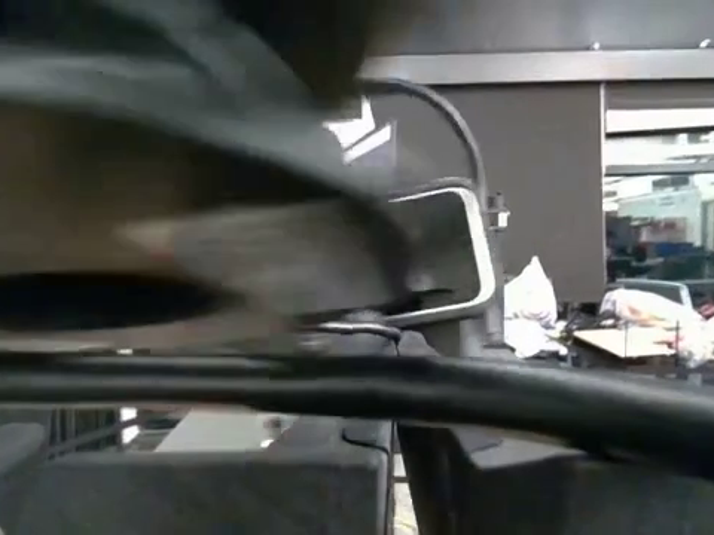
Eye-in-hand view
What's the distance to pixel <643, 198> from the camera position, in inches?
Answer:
Roughly 137.0 inches.
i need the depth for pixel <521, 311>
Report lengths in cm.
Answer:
Roughly 283.6 centimetres.
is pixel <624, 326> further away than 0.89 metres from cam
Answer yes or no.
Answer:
Yes.
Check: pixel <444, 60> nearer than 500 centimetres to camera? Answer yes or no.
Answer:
Yes.
